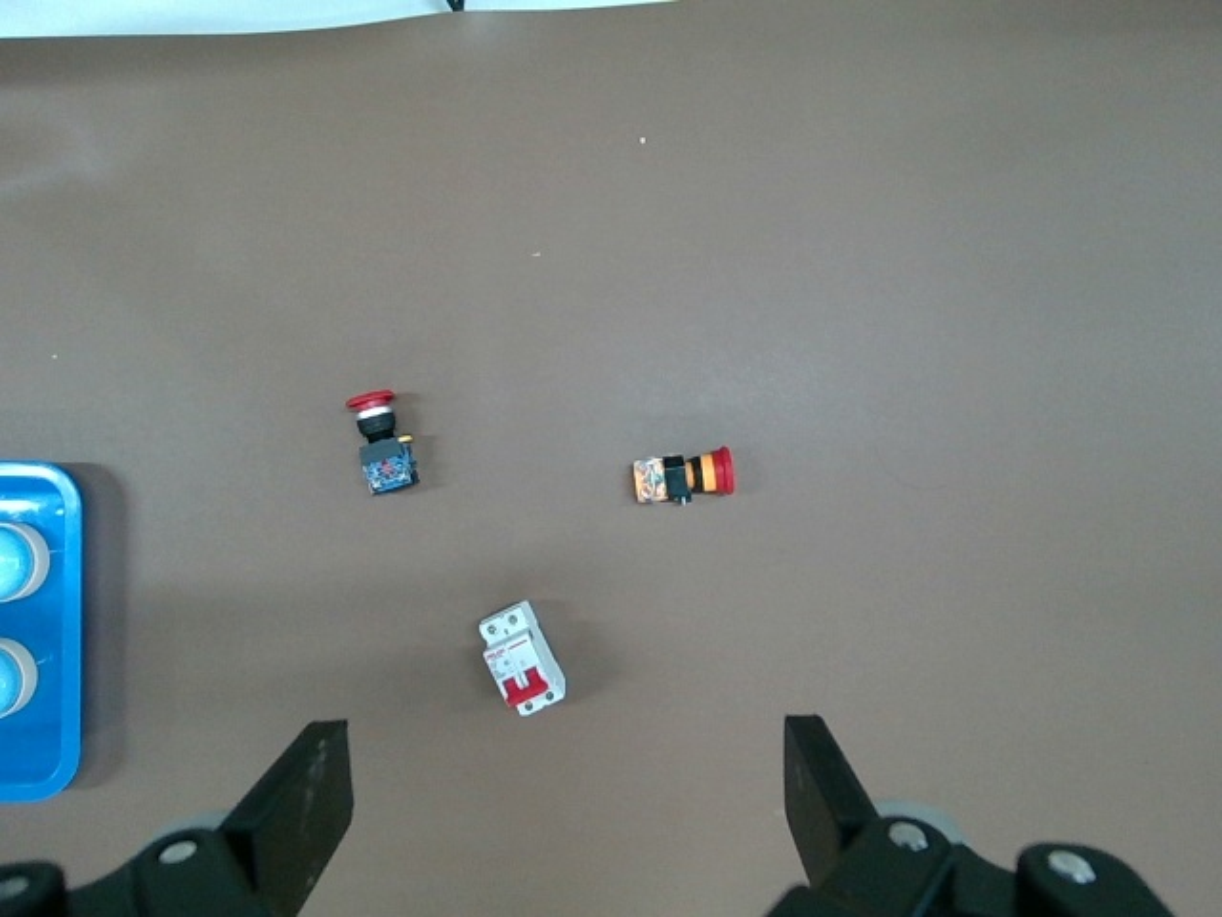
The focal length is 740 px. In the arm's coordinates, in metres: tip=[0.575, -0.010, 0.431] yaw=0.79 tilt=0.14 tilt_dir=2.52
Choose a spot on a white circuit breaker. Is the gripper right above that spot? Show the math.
White circuit breaker: pixel (524, 667)
Going straight down, the gripper lands at: (610, 549)
Gap right in the picture ≈ -0.063 m
Gap up in the picture ≈ -0.079 m
Picture right, in the arm's axes = (cos(yaw), sin(yaw)) = (cos(0.79), sin(0.79)) = (0.704, 0.710)
Picture up, in the arm's axes = (-sin(yaw), cos(yaw)) = (-0.710, 0.704)
Move = gap right × picture right + gap up × picture up = -0.063 × (0.704, 0.710) + (-0.079) × (-0.710, 0.704) = (0.012, -0.100) m
Target = tip + move = (0.575, -0.010) + (0.012, -0.100) = (0.587, -0.110) m
Distance to move = √(0.012² + (-0.100)²) = 0.101 m
Lined up (within 0.02 m)? 0.101 ≥ 0.02, so no
